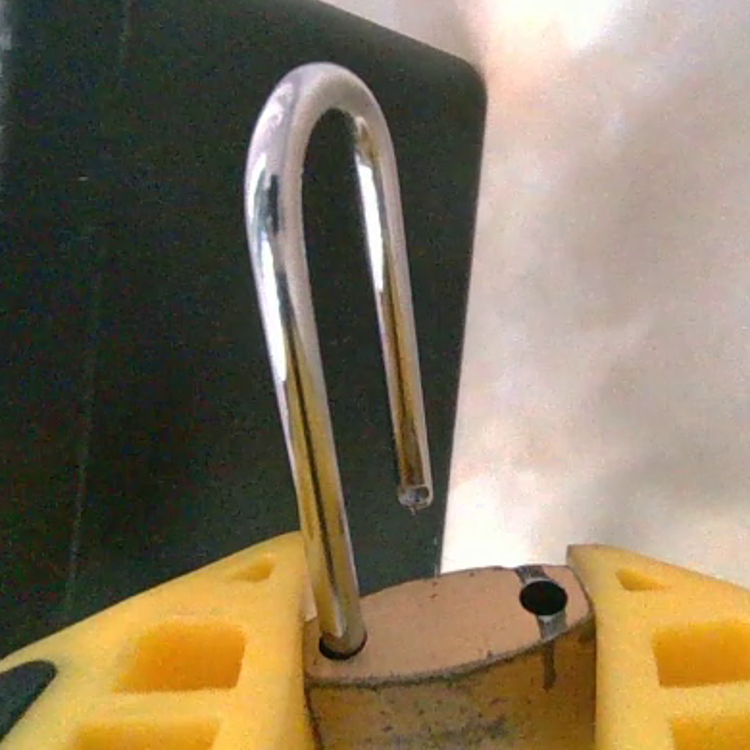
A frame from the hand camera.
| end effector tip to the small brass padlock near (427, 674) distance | 2.3 centimeters |
